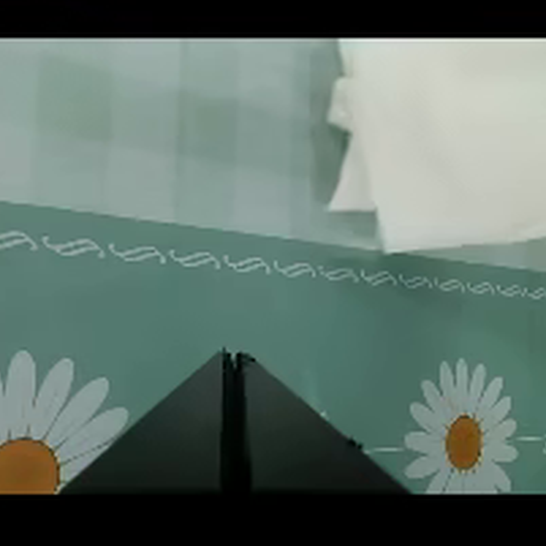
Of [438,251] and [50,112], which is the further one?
[438,251]

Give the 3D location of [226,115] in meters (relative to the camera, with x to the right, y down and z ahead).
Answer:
(-0.027, -0.092, 0.381)

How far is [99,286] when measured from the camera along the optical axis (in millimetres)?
332

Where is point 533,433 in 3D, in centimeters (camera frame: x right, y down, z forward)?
(20.5, 12.6, 52.0)

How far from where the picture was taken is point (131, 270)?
34.3 cm

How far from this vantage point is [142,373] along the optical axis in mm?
341

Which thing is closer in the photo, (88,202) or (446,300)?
(88,202)

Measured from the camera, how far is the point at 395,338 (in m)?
0.45

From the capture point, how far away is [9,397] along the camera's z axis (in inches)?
11.88

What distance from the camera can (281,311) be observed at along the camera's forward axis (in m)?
0.40

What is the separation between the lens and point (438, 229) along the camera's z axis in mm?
403

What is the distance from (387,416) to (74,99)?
278 millimetres

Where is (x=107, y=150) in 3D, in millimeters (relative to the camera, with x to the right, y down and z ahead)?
(-87, -64, 340)

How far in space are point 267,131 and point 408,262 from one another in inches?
5.50

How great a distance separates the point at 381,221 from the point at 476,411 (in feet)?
0.56

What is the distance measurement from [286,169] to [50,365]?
183mm

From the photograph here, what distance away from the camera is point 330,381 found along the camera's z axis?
41.3 cm

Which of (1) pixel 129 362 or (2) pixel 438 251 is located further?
(2) pixel 438 251

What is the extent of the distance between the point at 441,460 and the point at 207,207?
0.809 feet

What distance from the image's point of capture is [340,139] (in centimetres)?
42.9

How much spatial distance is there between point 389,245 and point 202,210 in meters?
0.12
